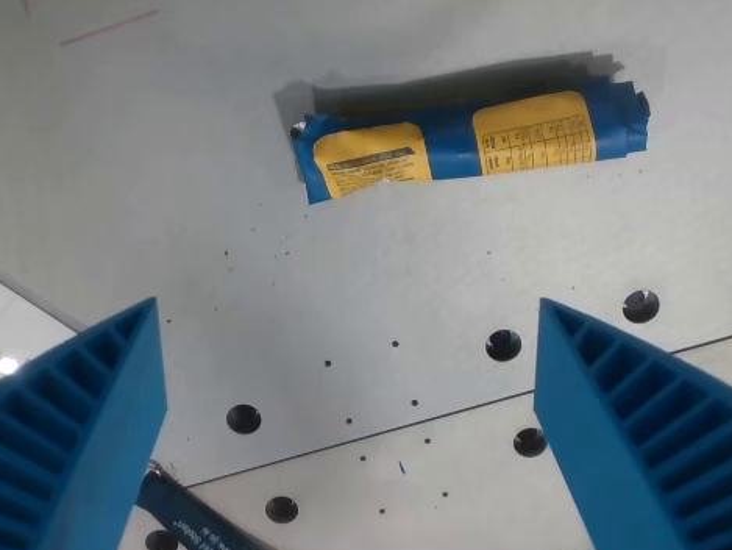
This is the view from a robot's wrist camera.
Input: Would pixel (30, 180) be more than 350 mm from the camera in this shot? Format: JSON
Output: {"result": true}
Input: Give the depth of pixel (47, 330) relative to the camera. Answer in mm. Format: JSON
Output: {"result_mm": 471}
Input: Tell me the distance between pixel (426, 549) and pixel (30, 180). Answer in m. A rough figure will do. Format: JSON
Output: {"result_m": 0.29}
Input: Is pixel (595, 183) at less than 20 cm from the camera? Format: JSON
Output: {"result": false}
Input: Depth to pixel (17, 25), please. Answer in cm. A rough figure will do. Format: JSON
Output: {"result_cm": 41}
